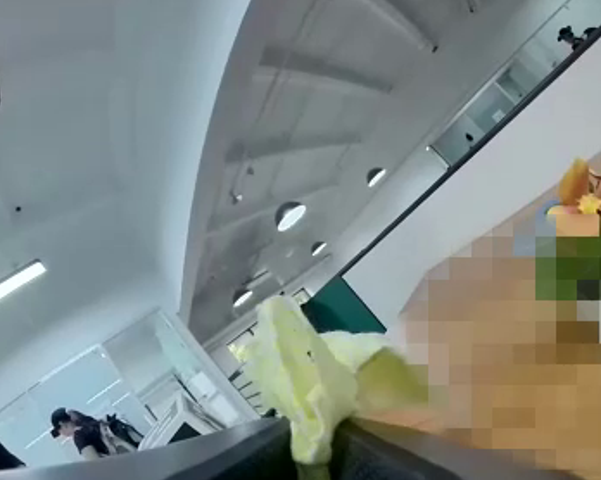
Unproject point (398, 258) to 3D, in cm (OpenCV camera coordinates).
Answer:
(38.5, 6.5, 99.0)

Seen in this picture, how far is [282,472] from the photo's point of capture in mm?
75

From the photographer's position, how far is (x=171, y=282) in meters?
3.215

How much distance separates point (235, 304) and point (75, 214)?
371.2 centimetres

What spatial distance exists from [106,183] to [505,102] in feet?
22.204

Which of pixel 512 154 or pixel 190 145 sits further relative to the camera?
pixel 190 145

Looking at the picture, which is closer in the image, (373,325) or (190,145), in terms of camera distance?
(373,325)

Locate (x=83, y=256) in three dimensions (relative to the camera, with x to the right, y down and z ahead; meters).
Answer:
(-2.960, 0.111, 3.024)

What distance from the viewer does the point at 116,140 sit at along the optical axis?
2.521 metres

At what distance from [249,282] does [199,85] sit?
498.3cm

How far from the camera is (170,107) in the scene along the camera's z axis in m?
1.799

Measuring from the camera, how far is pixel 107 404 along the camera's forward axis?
7.856 feet

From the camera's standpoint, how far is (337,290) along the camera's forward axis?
1292 mm

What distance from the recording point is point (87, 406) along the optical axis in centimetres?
227.8

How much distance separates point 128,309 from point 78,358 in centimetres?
93.7

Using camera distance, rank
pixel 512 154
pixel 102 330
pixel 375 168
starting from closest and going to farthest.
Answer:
1. pixel 512 154
2. pixel 102 330
3. pixel 375 168

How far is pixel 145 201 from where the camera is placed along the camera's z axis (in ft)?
9.063

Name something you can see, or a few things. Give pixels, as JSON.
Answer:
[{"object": "yellow cloth", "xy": [303, 349]}]
